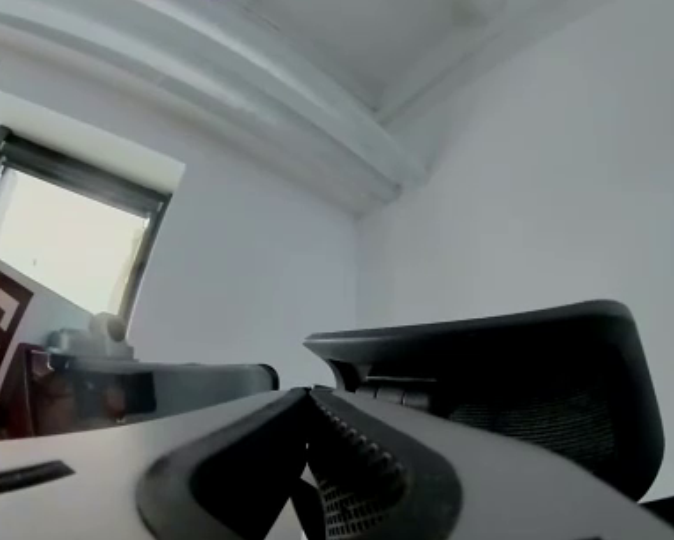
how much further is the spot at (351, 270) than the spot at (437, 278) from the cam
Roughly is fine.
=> about 32 cm
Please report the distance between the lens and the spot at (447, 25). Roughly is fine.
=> about 142 cm
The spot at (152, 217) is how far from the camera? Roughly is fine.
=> about 111 cm
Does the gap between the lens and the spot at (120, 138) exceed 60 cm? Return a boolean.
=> true
